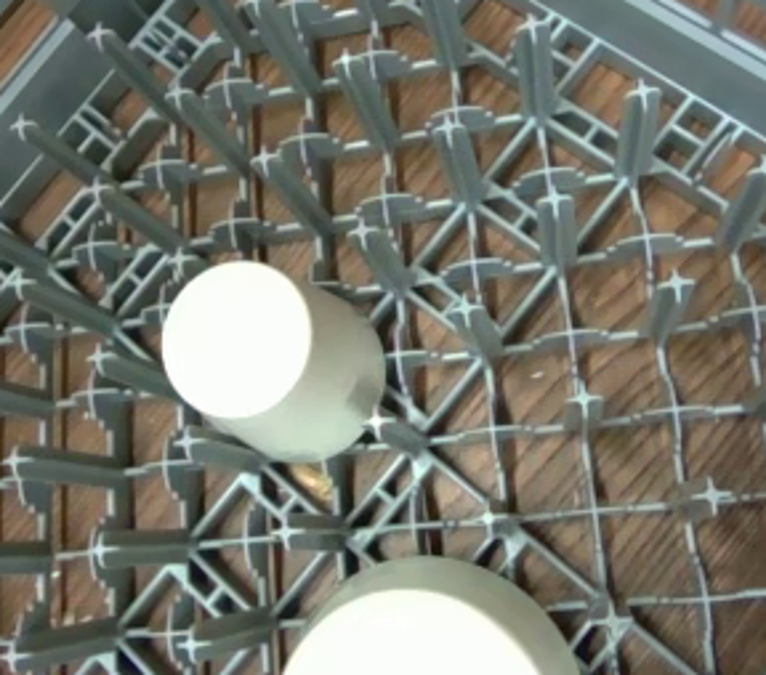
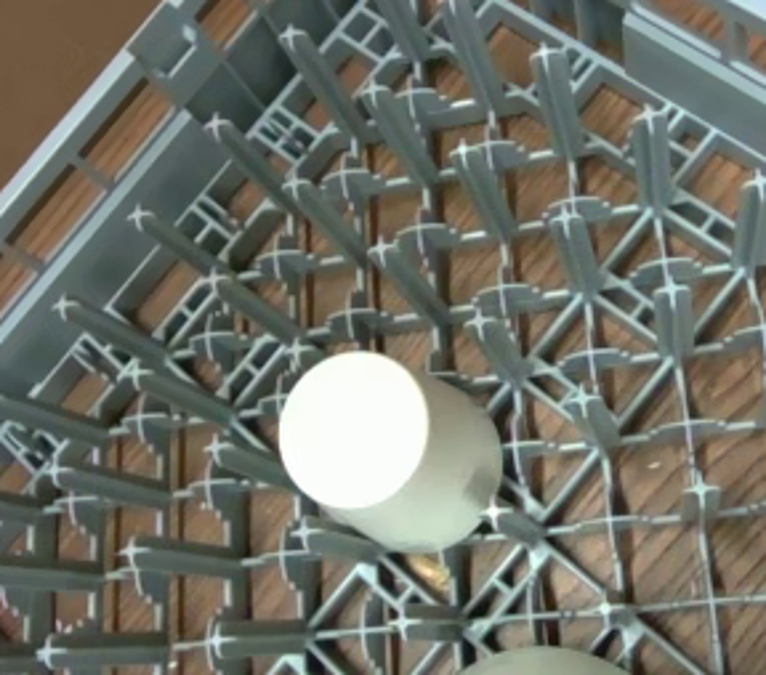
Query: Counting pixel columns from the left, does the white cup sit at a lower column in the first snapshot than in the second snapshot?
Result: yes
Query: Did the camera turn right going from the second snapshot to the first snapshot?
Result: yes
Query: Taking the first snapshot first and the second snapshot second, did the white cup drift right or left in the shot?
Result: right
